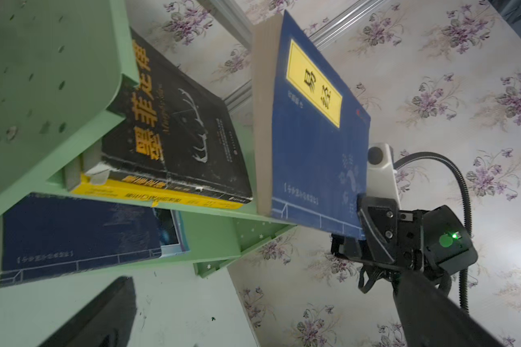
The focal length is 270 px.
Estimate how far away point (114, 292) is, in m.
0.082
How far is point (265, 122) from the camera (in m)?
0.167
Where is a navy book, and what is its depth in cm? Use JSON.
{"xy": [311, 119], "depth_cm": 20.8}
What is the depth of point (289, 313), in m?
0.775
